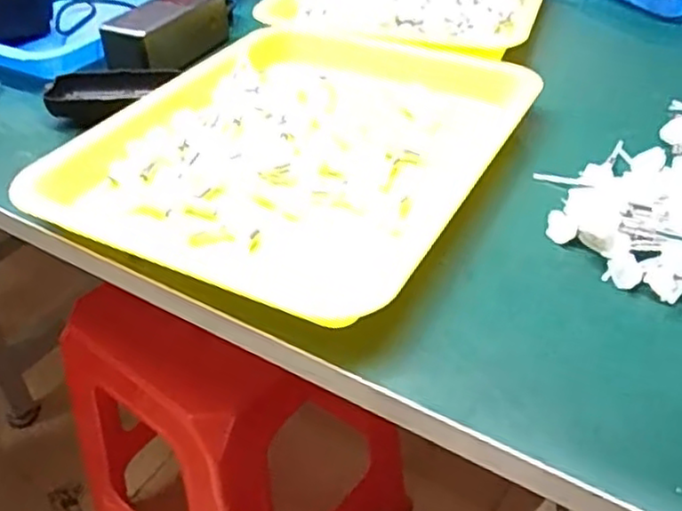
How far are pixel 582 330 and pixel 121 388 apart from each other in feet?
1.75

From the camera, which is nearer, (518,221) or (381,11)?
(518,221)

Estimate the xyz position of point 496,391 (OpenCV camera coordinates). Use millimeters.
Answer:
(75, 66, 335)

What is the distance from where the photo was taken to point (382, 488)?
0.98 m

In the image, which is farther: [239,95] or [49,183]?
[239,95]

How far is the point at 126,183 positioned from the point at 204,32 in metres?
0.24

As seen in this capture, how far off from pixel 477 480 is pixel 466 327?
2.415ft

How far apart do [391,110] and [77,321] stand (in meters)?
0.45

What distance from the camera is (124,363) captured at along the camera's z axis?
719mm

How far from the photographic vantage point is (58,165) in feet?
1.48

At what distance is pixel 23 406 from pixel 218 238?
994mm

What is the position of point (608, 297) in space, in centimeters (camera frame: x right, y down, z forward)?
(14.8, 2.3, 38.6)

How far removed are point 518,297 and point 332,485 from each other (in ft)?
2.04

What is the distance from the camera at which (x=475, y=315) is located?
0.37 metres

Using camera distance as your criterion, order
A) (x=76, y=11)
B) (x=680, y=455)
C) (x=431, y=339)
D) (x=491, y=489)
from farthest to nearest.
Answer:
(x=491, y=489) → (x=76, y=11) → (x=431, y=339) → (x=680, y=455)

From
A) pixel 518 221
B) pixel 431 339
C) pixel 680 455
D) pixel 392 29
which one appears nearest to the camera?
pixel 680 455

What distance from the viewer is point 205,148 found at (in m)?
0.48

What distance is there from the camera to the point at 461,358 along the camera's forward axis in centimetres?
35.1

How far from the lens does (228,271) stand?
15.99 inches

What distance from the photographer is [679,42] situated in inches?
25.75

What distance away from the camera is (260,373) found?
0.66 metres

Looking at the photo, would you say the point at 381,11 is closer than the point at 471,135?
No

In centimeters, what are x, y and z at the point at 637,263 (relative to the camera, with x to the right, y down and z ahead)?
(16.5, 0.4, 38.9)
